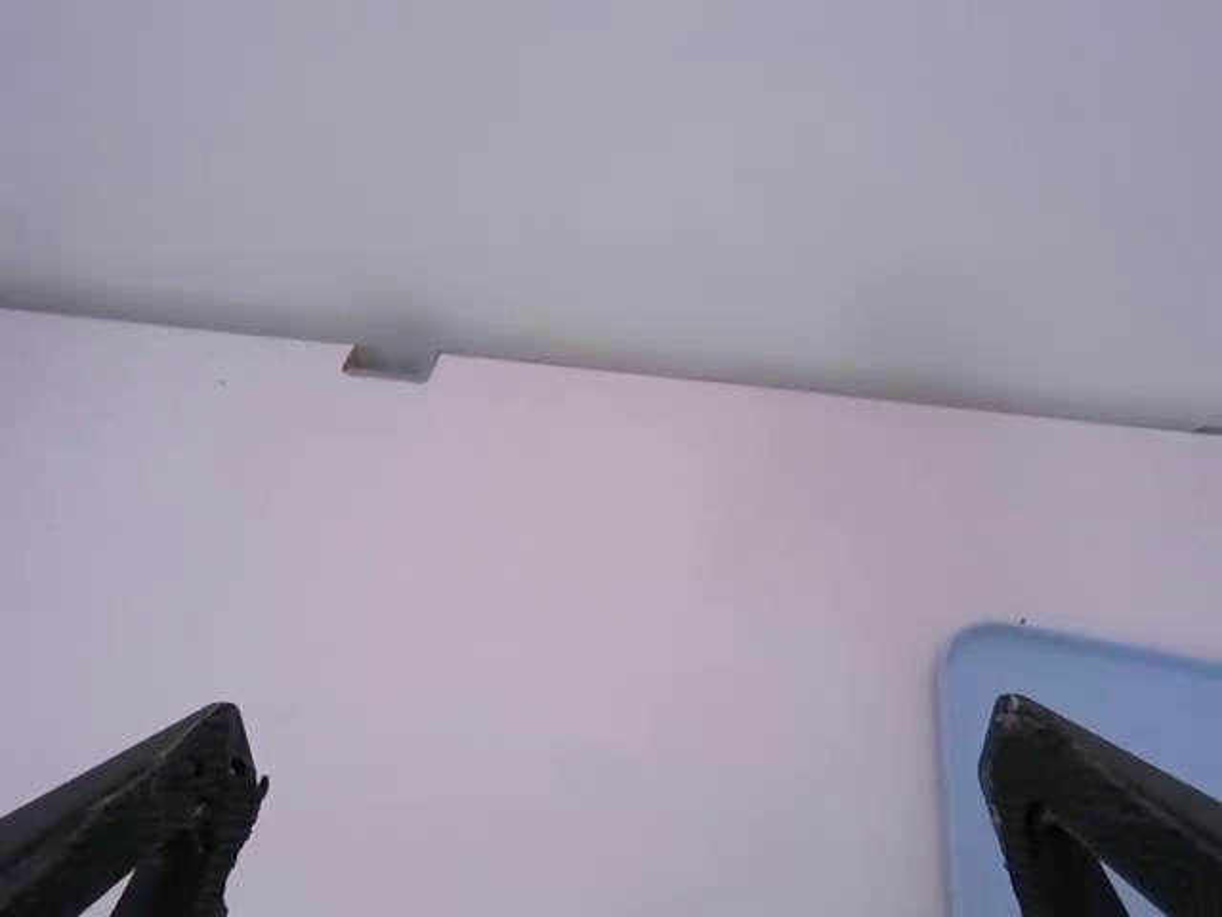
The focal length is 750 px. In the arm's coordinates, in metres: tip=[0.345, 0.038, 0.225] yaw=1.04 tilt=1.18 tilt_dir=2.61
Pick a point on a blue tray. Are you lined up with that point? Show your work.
Blue tray: at (1152, 702)
Going straight down, the gripper lands: below the picture
Offset right in the picture ≈ 0.264 m
Offset up in the picture ≈ 0.121 m
Picture right, in the arm's axes = (cos(yaw), sin(yaw)) = (cos(1.04), sin(1.04)) = (0.506, 0.862)
Picture up, in the arm's axes = (-sin(yaw), cos(yaw)) = (-0.862, 0.506)
Move = offset right × picture right + offset up × picture up = 0.264 × (0.506, 0.862) + 0.121 × (-0.862, 0.506) = (0.029, 0.289) m
New position = tip + move = (0.345, 0.038) + (0.029, 0.289) = (0.374, 0.327) m
Distance to move = √(0.029² + 0.289²) = 0.290 m
Lined up (within 0.02 m)? 0.290 ≥ 0.02, so no
